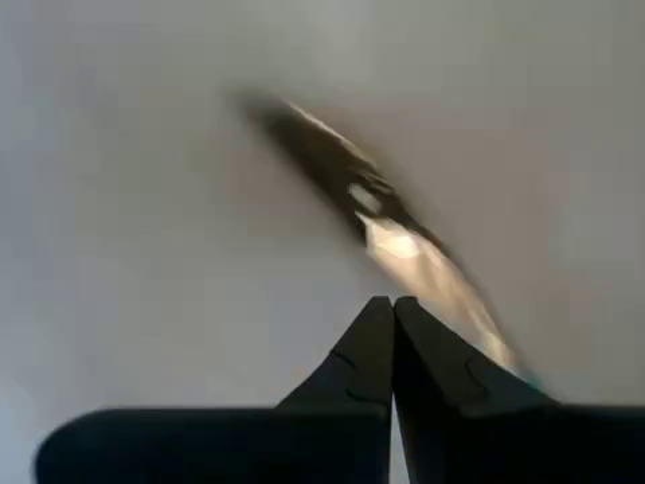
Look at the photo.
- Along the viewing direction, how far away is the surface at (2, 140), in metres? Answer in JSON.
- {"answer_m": 0.107}
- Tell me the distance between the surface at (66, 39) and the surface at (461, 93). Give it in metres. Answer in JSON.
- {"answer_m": 0.096}
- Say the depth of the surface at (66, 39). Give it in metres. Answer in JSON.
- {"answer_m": 0.100}
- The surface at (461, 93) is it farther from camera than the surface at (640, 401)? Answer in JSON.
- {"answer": false}
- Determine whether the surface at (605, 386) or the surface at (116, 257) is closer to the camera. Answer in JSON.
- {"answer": "surface at (116, 257)"}
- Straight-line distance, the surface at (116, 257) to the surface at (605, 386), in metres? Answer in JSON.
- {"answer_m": 0.189}
